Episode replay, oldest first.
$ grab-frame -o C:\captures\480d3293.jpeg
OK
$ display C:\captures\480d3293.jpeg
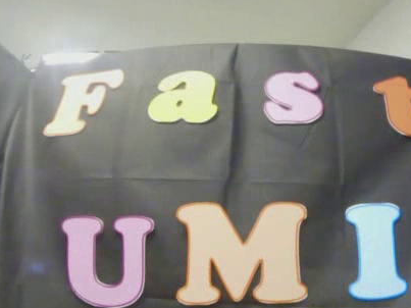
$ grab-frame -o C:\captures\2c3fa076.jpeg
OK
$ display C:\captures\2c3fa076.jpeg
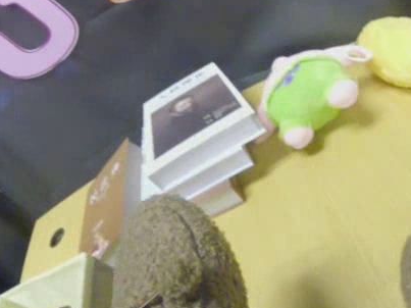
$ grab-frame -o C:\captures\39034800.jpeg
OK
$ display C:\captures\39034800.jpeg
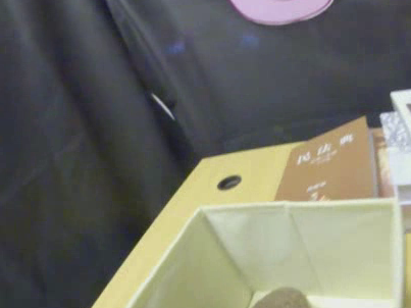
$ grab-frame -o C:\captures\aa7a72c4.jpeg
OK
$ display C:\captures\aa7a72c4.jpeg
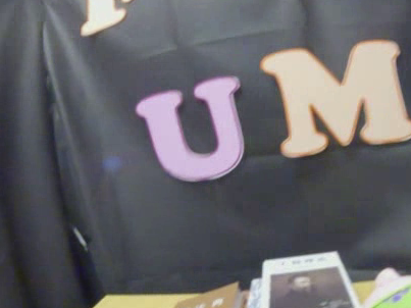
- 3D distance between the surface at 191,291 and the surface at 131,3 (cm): 109.3
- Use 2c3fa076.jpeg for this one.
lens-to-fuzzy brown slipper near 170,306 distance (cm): 11.3
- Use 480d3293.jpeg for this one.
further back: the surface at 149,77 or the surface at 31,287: surface at 149,77
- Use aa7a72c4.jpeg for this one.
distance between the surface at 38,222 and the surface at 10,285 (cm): 22.7
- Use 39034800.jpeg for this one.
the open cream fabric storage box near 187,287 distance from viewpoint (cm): 29.0
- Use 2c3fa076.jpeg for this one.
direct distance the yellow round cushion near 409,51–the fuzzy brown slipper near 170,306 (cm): 50.2
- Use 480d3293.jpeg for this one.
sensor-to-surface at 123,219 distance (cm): 97.3
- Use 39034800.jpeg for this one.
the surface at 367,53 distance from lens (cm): 71.3
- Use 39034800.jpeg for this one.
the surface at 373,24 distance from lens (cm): 66.9
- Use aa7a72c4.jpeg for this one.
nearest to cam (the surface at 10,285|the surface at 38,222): surface at 10,285
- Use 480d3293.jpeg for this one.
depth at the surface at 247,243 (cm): 89.0
